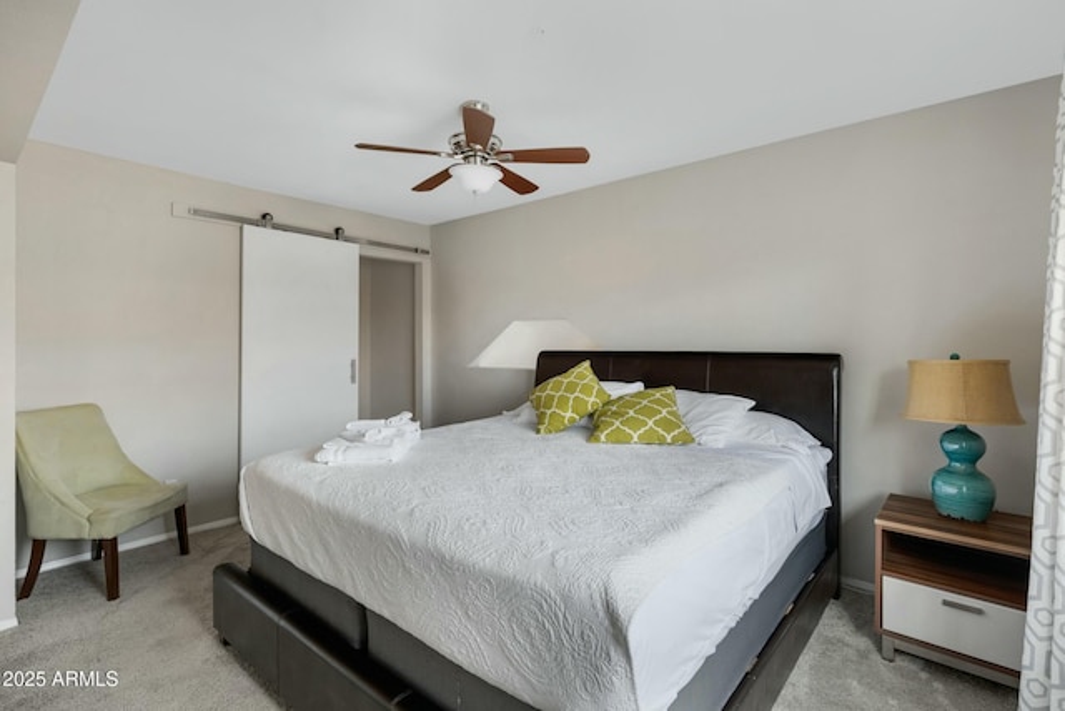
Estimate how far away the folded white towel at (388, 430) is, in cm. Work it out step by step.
Edge pixels: (364, 433), (420, 430)
Actual size ≈ 26.9 cm
Size in pixels = √((420 − 364)² + (433 − 430)²) = 56 px
Focal length ≈ 490 px
Distance = focal length × actual size ÷ size in pixels = 490 × 26.9 ÷ 56 = 235.4 cm
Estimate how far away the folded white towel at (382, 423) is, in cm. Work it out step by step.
Edge pixels: (345, 429), (418, 421)
Actual size ≈ 37.0 cm
Size in pixels = √((418 − 345)² + (429 − 421)²) = 73 px
Distance = focal length × actual size ÷ size in pixels = 490 × 37.0 ÷ 73 = 248.4 cm
